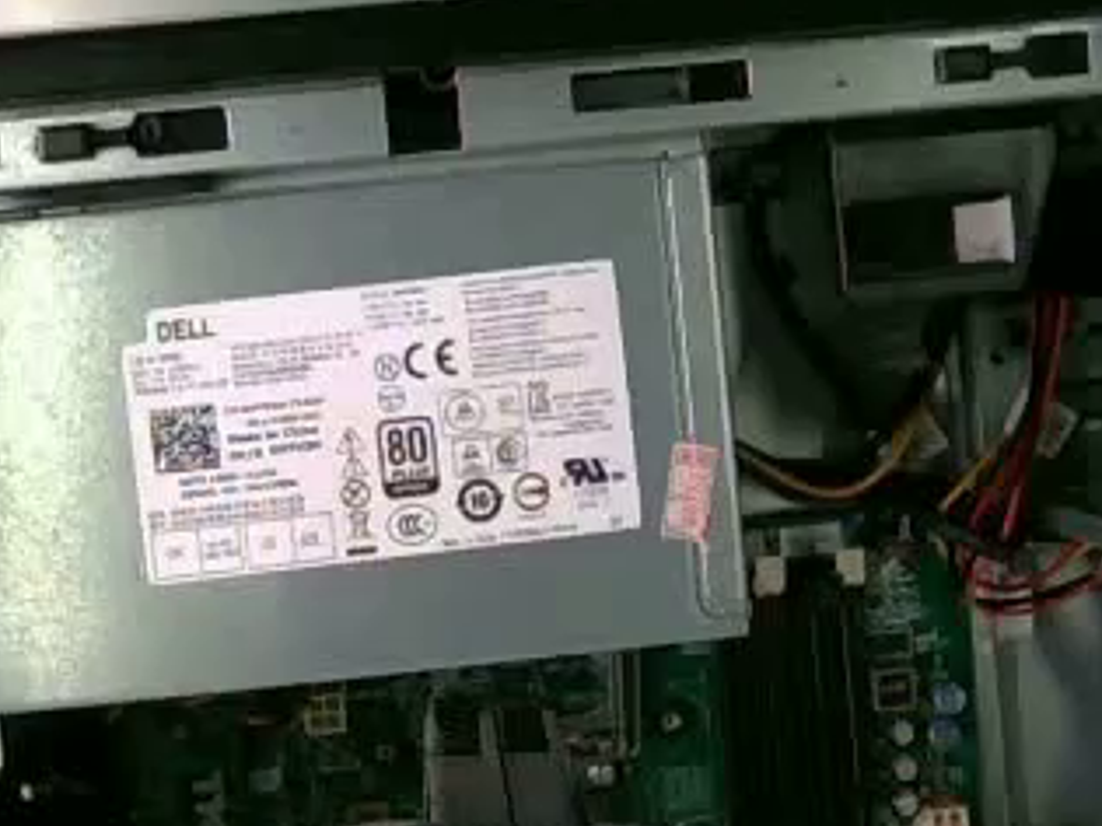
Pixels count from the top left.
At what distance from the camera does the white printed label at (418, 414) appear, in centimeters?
21.6 centimeters

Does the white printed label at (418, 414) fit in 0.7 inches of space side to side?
No

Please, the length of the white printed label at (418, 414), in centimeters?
7.7 centimeters

